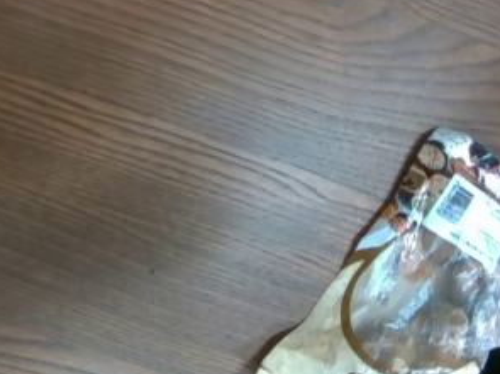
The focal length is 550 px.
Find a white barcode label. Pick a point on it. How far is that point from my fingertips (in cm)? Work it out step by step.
Where the fingertips would meet: pixel (205, 372), depth ~ 9.5 cm
White barcode label: pixel (470, 220), depth ~ 34.6 cm
Forward = object depth - fingertip depth = 34.6 - 9.5 = 25.1 cm
Right of the fingertips ~ 16.4 cm
Down from the fingertips ~ -0.7 cm
Straight-line distance = sqrt(forward**2 + right**2 + down**2) = sqrt(25.1**2 + 16.4**2 + (-0.7)**2) = 30.0 cm
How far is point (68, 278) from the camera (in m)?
0.37
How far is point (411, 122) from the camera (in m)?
0.37
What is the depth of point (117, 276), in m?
0.37
